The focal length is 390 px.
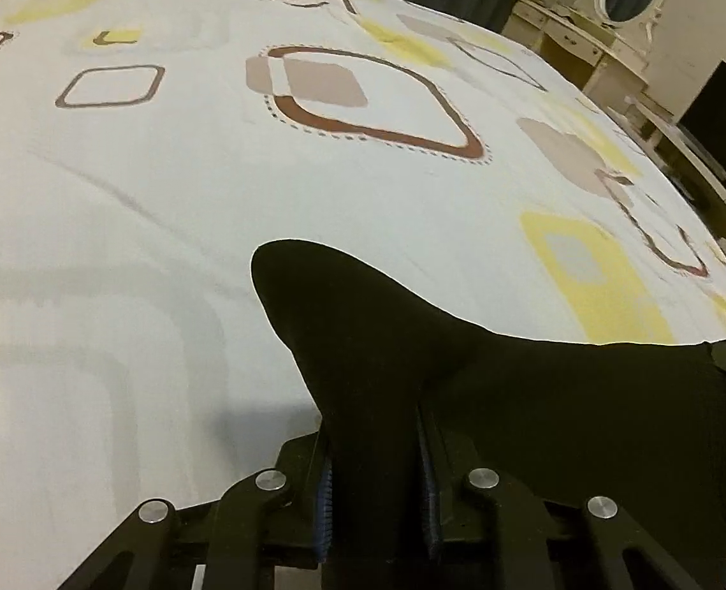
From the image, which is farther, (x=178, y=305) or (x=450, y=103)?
(x=450, y=103)

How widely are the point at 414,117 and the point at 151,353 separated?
14.02 inches

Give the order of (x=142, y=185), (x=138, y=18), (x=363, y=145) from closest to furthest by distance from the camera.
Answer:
(x=142, y=185), (x=363, y=145), (x=138, y=18)

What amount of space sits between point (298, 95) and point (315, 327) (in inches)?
12.81

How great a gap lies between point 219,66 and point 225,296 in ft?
1.020

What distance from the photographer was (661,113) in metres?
1.528

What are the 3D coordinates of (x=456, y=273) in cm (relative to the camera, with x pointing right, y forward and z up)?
(6.2, 25.5, 1.5)

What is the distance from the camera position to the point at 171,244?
7.82 inches

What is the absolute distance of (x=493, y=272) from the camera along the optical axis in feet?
0.889

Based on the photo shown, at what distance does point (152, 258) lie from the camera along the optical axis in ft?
0.621

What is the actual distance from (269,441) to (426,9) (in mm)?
1409

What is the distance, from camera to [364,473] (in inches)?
3.42

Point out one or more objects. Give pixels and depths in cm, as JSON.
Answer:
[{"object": "smooth printed cotton-like bedsheet", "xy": [118, 186], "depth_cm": 21.1}]

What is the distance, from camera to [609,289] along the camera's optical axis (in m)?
0.317

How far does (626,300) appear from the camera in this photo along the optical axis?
31.8cm

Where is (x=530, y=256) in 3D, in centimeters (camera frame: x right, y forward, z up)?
(13.8, 30.1, 3.3)

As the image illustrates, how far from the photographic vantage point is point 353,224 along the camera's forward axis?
0.253m

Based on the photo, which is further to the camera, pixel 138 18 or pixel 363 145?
pixel 138 18
